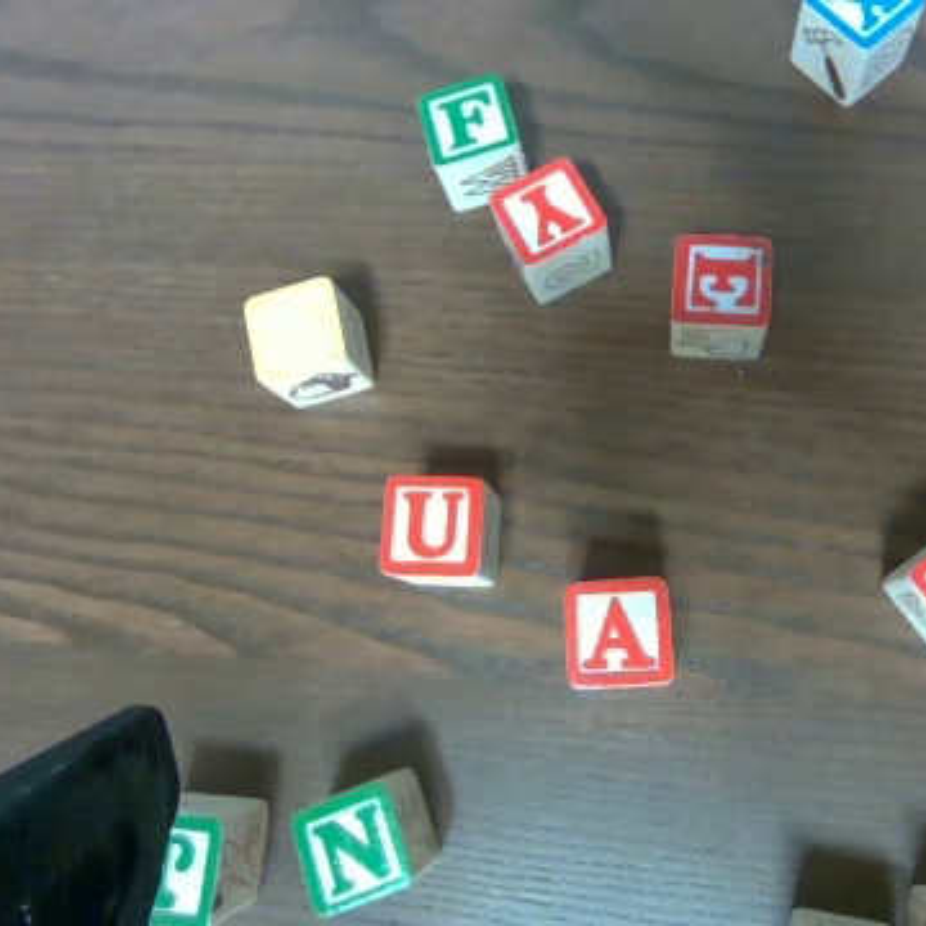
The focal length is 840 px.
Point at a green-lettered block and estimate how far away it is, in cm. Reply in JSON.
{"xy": [466, 114], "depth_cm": 28.3}
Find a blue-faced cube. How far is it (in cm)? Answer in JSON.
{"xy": [870, 42], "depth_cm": 27.3}
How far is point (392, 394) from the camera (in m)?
0.295
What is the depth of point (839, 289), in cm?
28.7
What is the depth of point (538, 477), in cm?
28.3
